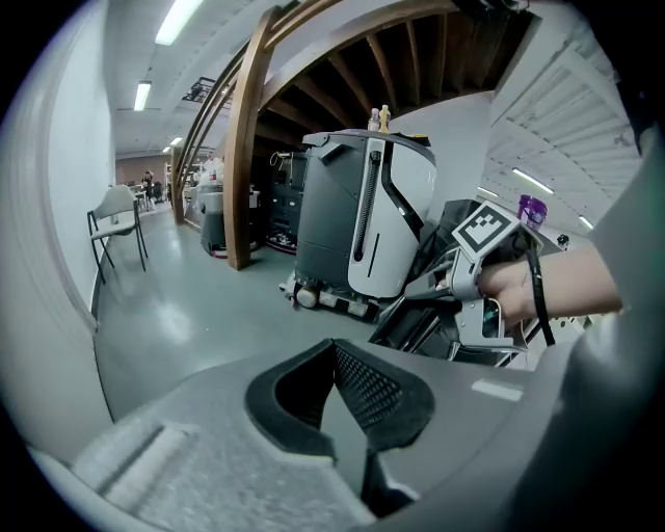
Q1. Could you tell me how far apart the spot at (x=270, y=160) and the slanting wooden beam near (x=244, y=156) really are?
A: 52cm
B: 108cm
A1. A

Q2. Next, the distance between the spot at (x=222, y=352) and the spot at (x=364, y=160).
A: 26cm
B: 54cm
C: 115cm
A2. C

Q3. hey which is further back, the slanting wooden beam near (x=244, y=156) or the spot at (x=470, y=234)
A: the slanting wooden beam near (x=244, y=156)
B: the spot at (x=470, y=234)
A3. A

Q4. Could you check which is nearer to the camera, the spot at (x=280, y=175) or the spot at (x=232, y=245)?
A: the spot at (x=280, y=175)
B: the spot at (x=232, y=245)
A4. B

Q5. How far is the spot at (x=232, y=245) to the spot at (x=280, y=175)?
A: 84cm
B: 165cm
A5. A

